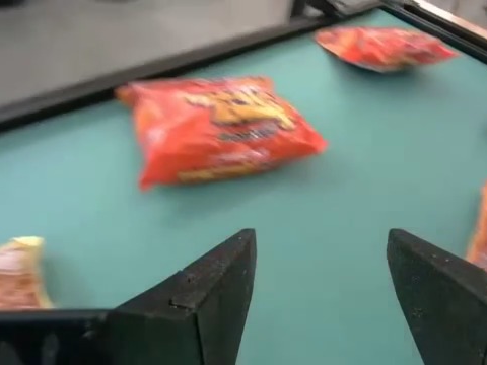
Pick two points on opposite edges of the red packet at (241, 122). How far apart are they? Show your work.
True size ~ 13.5 cm
Endpoints: (136, 135), (300, 115)
Size in pixels = sqrt((300 - 136)**2 + (135 - 115)**2) = 165 px
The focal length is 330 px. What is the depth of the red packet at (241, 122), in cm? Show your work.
Distance from the camera = focal length * true size / size in pixels = 330 * 13.5 / 165 = 27.0 cm
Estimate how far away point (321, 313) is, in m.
0.212
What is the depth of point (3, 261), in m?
0.177
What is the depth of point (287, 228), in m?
0.251
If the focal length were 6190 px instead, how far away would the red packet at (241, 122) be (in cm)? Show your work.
Distance from the camera = focal length * true size / size in pixels = 6190 * 13.5 / 165 = 506.5 cm
